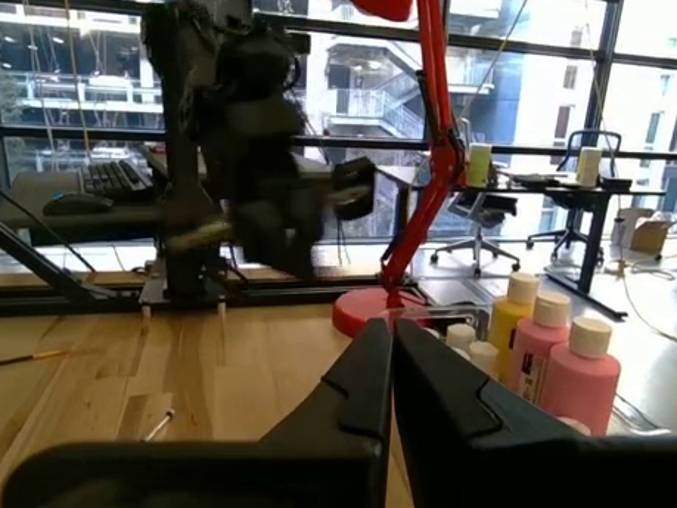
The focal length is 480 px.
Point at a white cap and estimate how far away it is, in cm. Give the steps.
Position in the image: (589, 338)
Opposite edges: (585, 356), (593, 320)
Size in the image = √((593 − 585)² + (356 − 320)²) = 37 px
Actual size ≈ 2.6 cm
Distance from the camera = focal length × actual size / size in the image = 480 × 2.6 / 37 = 33.7 cm
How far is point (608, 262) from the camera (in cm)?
375.4
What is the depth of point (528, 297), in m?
0.432
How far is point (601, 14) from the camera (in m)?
3.684
